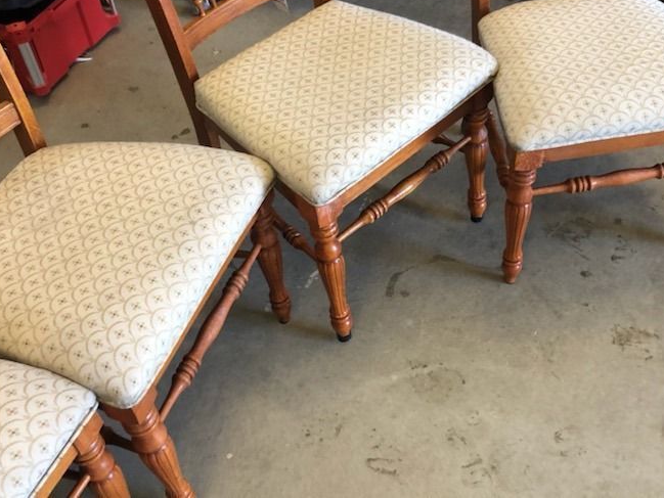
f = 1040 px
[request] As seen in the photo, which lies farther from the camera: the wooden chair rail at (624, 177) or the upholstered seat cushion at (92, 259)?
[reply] wooden chair rail
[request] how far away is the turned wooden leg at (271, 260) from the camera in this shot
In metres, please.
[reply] 1.97
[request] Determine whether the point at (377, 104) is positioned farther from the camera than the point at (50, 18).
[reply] No.
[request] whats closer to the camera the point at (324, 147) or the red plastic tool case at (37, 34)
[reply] point at (324, 147)
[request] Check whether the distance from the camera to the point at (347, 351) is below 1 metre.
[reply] No.
